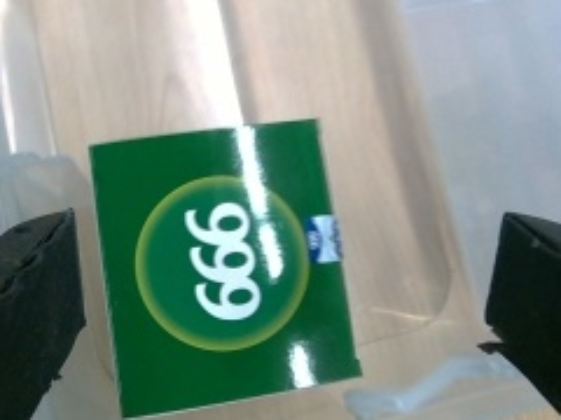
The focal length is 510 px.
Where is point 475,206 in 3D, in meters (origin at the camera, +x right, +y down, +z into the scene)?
(0.104, -0.002, 0.281)

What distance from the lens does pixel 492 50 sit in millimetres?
298

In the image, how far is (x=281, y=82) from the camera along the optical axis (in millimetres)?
266

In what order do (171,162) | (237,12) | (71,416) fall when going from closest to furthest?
(171,162) → (71,416) → (237,12)

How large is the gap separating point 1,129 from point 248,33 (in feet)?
0.44

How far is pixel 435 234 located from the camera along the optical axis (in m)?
0.27

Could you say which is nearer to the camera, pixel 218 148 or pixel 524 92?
pixel 218 148

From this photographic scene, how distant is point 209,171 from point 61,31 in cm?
15.1

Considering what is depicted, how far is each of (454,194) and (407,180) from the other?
1.07 inches

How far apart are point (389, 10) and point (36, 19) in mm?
187

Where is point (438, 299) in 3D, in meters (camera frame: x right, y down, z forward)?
(0.080, 0.046, 0.266)

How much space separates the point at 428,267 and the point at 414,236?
0.02 meters

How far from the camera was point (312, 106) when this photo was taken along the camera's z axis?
0.880ft

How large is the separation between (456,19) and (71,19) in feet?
0.69

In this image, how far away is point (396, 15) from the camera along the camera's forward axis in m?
0.29

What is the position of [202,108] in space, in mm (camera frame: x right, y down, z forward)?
(-40, -51, 254)

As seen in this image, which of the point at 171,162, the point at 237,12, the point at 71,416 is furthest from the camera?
the point at 237,12

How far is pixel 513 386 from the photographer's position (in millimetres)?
268

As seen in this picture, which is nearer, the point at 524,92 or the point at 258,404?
the point at 258,404

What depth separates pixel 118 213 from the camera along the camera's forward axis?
0.14 metres

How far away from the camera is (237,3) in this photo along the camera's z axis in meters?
0.27

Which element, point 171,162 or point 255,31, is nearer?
point 171,162

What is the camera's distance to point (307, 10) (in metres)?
0.28
